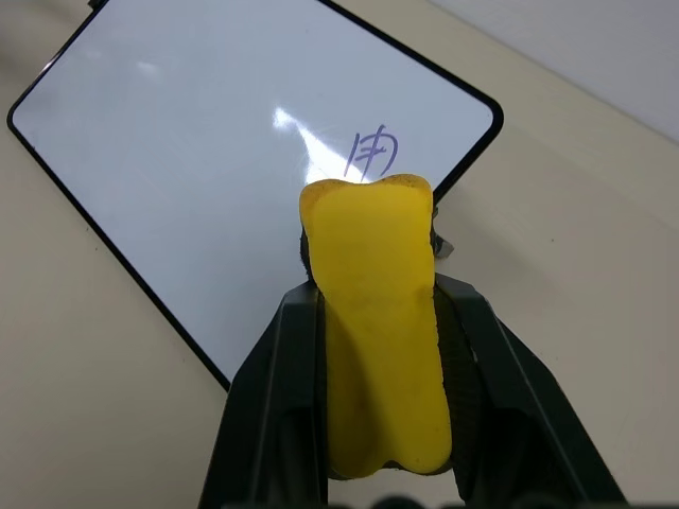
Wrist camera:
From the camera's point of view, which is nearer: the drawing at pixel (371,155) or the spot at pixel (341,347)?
the spot at pixel (341,347)
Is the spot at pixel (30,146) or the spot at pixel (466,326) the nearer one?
The spot at pixel (466,326) is closer.
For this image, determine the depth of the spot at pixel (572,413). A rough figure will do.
6 cm, roughly.
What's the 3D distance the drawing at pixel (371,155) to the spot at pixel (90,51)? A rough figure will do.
It comes to 23 cm.
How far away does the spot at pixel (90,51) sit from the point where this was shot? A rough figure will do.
It's about 29 cm away.
